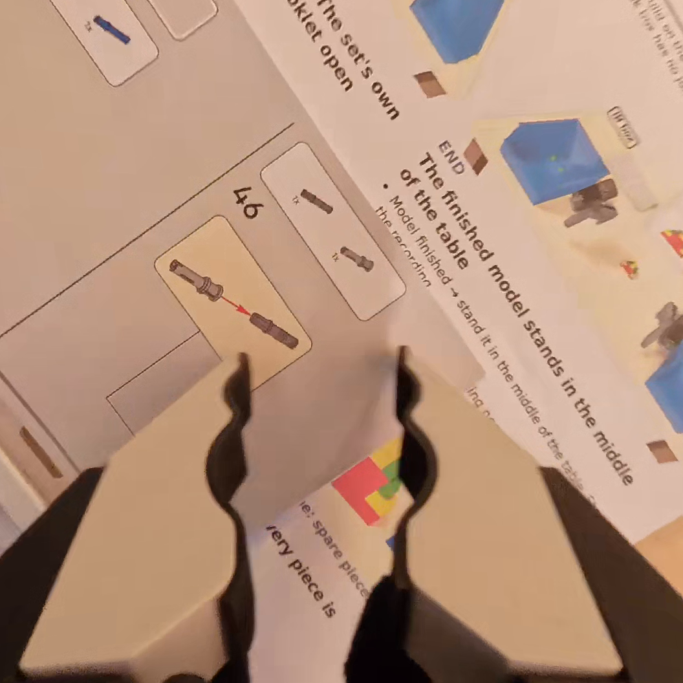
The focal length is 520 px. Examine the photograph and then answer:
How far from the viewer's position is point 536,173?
167mm

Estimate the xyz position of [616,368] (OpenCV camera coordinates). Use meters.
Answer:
(0.085, 0.010, 0.165)

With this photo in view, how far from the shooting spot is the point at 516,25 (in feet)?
0.55

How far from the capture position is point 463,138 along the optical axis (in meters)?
0.17

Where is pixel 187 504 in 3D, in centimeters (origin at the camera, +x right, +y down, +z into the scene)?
(-2.5, 2.7, 8.0)

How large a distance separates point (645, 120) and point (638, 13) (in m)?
0.03

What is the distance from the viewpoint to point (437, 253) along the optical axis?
0.16 metres

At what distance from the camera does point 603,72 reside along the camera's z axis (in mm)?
170

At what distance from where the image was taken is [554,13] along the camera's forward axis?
17.0cm

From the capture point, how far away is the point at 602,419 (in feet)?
0.54

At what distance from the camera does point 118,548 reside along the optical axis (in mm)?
72

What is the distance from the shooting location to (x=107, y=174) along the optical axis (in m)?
0.16

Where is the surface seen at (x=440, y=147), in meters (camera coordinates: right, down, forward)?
(0.029, -0.056, 0.166)
